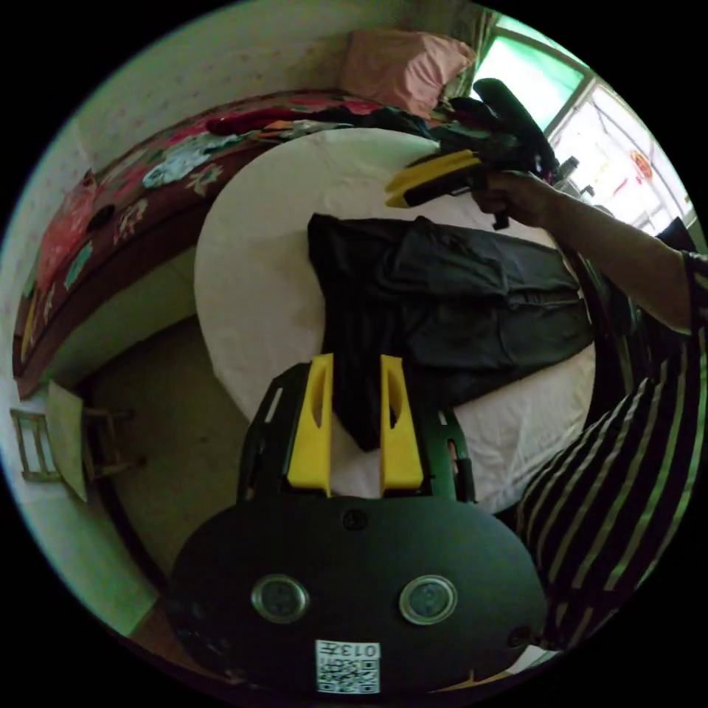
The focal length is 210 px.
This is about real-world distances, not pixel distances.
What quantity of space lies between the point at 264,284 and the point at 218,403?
95.8 cm

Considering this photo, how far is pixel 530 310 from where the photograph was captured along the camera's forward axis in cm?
33.3

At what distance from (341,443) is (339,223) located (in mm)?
312

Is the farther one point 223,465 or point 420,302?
point 223,465

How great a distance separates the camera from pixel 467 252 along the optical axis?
1.090 ft

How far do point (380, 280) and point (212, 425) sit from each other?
110.3 cm

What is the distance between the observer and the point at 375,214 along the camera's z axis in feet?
1.03

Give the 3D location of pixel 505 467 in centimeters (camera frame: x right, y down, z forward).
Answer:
(23.6, 17.5, 25.2)

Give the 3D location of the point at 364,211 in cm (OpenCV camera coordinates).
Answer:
(1.2, -26.0, 31.3)

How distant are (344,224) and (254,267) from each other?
0.15m

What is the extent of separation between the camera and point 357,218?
1.002 ft

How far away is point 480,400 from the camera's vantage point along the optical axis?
0.27 m

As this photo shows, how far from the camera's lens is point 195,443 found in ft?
2.77

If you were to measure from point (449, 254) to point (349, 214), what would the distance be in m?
0.19

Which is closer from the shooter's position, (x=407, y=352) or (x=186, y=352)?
(x=407, y=352)

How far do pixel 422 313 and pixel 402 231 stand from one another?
0.16 m

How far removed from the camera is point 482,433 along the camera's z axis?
0.26 meters

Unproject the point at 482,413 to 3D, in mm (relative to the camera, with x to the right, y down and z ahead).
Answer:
(184, 81, 267)

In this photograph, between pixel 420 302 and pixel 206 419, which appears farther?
pixel 206 419

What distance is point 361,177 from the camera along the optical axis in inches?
13.43

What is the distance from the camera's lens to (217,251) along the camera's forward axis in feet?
0.82
